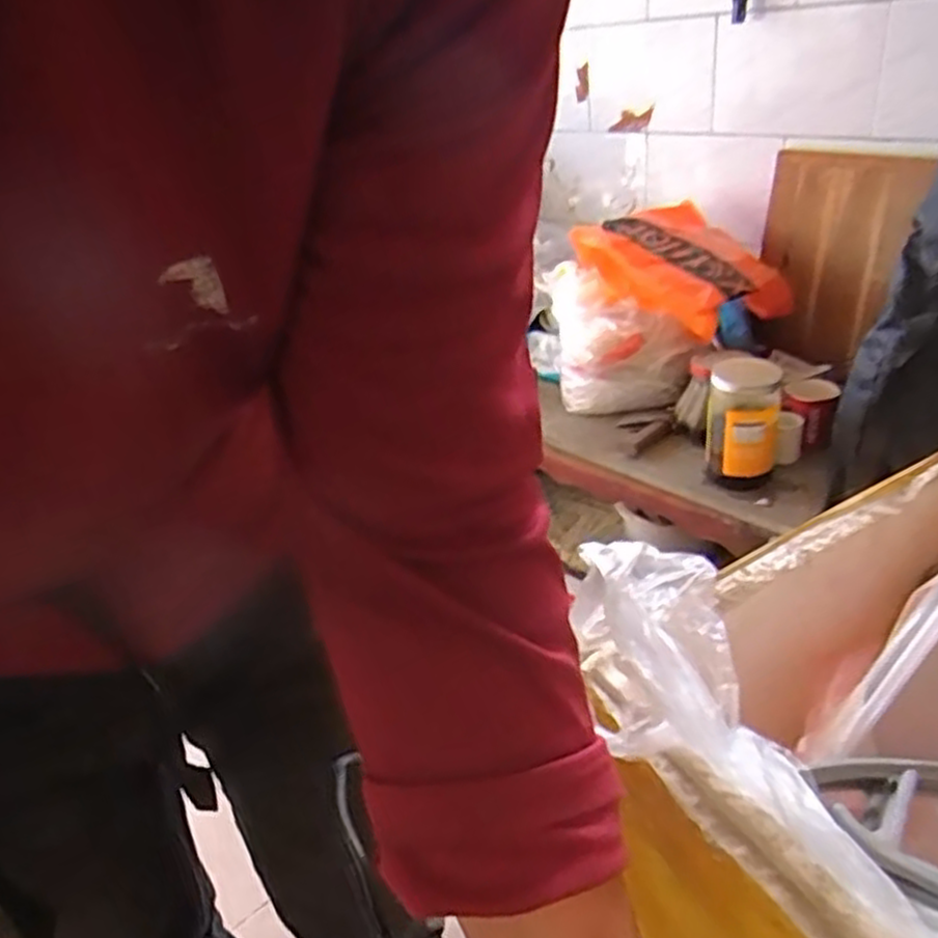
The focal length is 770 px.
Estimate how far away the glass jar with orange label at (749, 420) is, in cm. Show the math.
Edge pixels: (750, 356), (738, 486)
Actual size ≈ 18.9 cm
Size in pixels = √((750 - 738)² + (486 - 356)²) = 131 px
Depth = focal length × actual size / size in pixels = 770 × 18.9 / 131 = 111.1 cm
